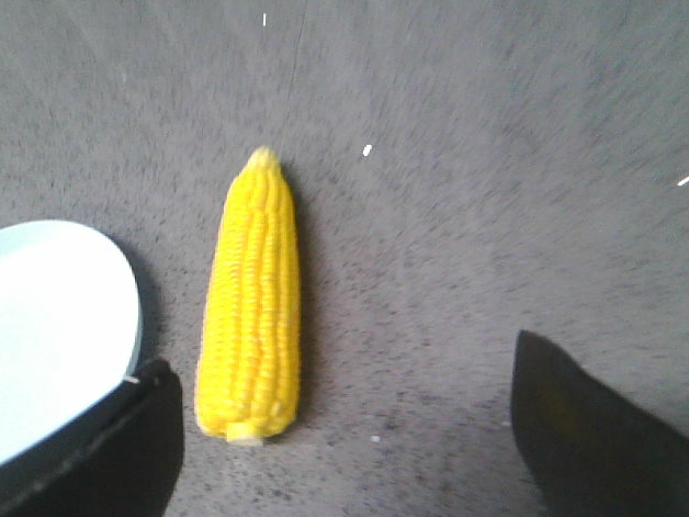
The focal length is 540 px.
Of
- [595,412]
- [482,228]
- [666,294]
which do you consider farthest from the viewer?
[482,228]

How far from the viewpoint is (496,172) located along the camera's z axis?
1.113 ft

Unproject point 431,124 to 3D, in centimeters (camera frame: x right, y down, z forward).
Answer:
(6.0, -9.2, 37.0)

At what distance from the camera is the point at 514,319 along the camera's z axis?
0.288m

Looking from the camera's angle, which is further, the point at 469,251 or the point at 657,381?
the point at 469,251

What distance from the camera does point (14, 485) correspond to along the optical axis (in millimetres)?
71

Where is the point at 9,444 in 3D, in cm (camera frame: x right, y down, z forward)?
(-18.7, 10.3, 30.4)

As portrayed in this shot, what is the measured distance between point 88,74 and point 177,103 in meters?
0.110

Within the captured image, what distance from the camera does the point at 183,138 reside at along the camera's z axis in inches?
16.18

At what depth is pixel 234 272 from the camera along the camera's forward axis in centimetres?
27.9

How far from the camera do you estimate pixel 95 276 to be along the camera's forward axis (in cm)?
34.6

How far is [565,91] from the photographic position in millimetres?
363

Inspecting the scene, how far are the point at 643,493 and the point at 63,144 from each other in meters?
0.465

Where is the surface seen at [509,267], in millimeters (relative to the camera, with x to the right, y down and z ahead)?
(92, 5, 304)

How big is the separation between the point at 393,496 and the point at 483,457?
0.046 metres

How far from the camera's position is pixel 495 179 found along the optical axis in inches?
13.27

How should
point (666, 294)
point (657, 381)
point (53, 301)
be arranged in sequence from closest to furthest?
point (657, 381), point (666, 294), point (53, 301)

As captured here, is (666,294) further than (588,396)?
Yes

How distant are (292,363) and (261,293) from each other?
38 millimetres

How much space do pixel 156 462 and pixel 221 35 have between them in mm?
444

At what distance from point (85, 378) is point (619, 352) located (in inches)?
11.39

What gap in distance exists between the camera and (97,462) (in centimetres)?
8.1

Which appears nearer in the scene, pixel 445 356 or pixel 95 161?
pixel 445 356
